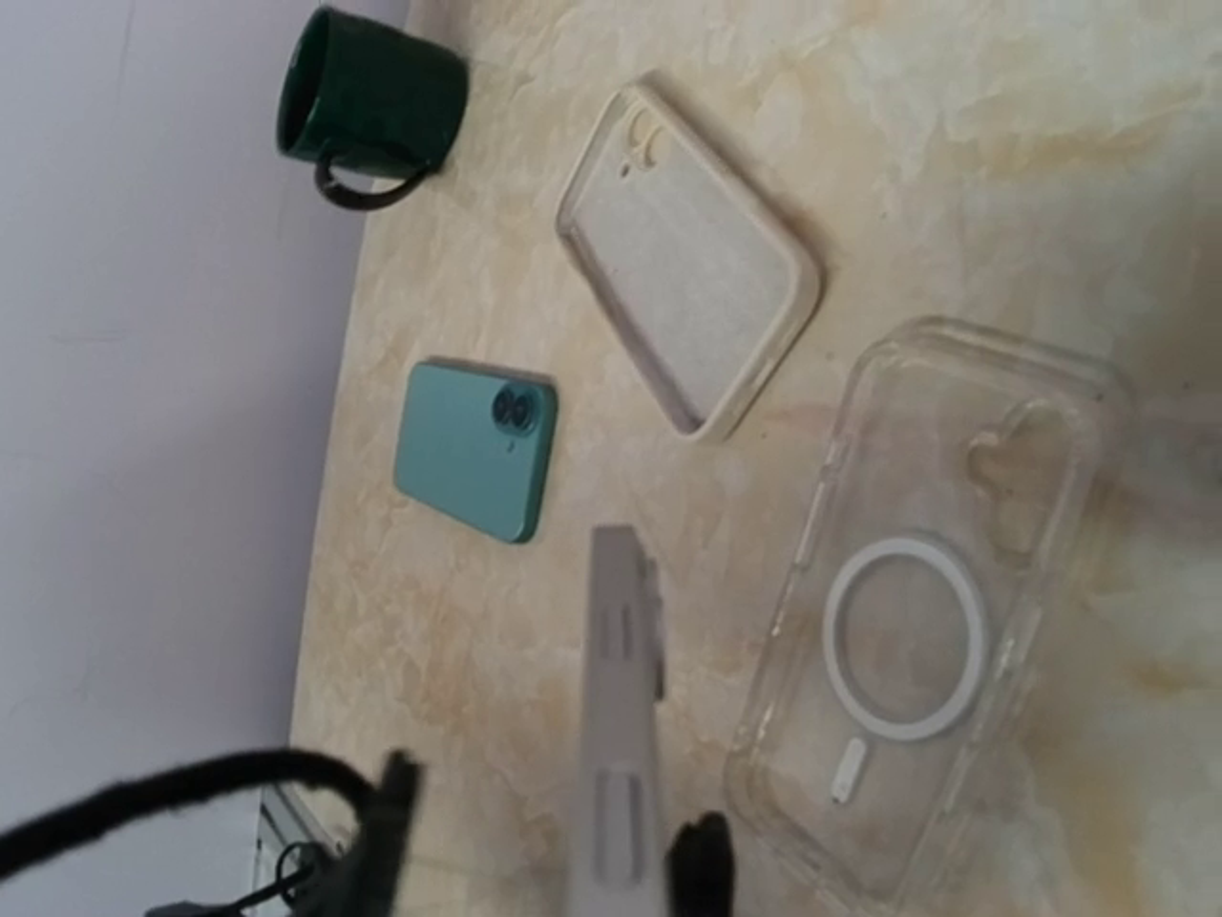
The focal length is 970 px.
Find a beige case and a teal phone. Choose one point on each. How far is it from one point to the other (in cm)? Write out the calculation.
Beige case: pixel (707, 287), depth ≈ 33.4 cm
Teal phone: pixel (478, 428), depth ≈ 45.2 cm
Gap across the image ≈ 10.5 cm
Depth gap = 45.2 - 33.4 = 11.8 cm
Total distance = √(gap across the image² + depth gap²) = √(10.5² + 11.8²) = 15.8 cm
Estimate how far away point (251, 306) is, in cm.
65.2
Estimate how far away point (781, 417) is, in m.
0.303
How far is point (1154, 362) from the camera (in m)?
0.206
